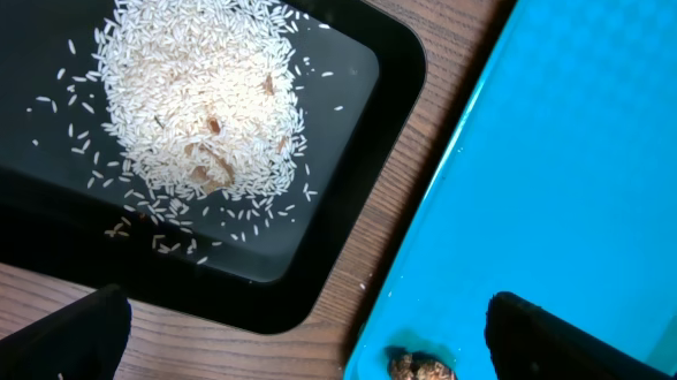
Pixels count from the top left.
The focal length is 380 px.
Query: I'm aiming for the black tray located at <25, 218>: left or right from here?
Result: Left
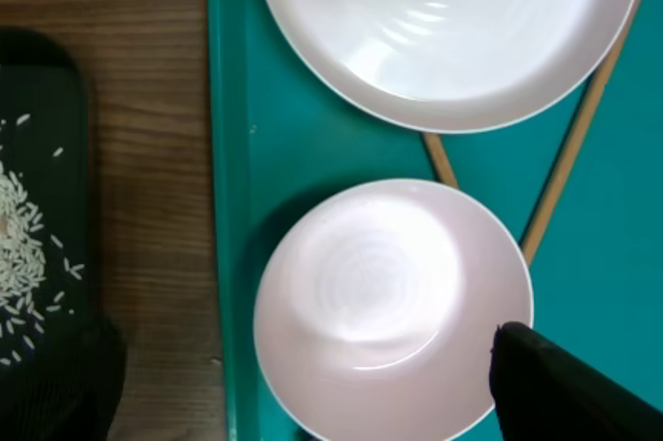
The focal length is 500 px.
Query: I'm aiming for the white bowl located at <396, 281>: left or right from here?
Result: Right
